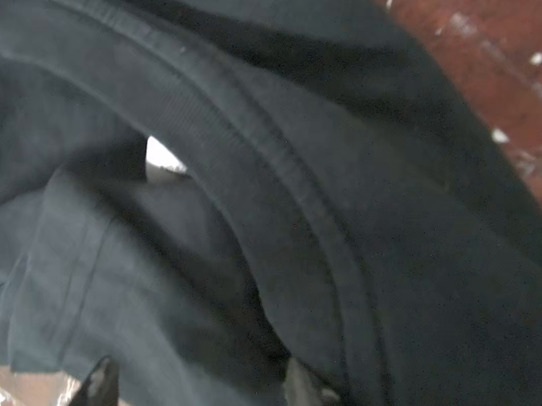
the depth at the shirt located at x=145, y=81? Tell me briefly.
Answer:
Close to 8.9 centimetres.
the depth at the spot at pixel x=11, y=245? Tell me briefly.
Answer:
Close to 11.3 centimetres.
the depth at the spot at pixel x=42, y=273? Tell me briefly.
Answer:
Close to 11.3 centimetres.
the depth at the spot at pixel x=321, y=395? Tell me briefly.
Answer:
Close to 8.3 centimetres.
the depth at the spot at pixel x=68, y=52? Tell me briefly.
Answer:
Close to 9.0 centimetres.
